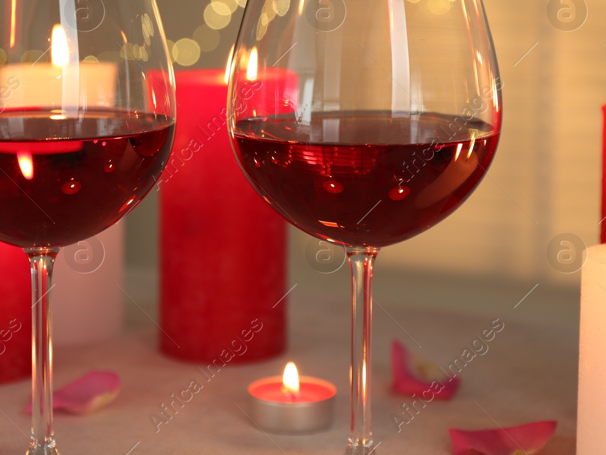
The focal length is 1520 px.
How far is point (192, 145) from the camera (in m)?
0.787
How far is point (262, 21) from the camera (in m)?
0.630
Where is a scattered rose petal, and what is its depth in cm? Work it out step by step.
Position in the image: (87, 393)
Opposite edges: (26, 413), (121, 380)
Apparent size = sqrt((121 - 26)^2 + (413 - 380)^2) = 101 px
Actual size: about 4.6 cm
Depth = focal length * actual size / apparent size = 1520 * 4.6 / 101 = 69.2 cm
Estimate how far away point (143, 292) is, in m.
0.883
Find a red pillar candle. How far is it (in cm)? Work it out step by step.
Position in the image: (217, 240)
Opposite edges: (194, 72), (232, 359)
Apparent size = sqrt((232 - 194)^2 + (359 - 72)^2) = 290 px
Actual size: about 14.9 cm
Depth = focal length * actual size / apparent size = 1520 * 14.9 / 290 = 78.1 cm
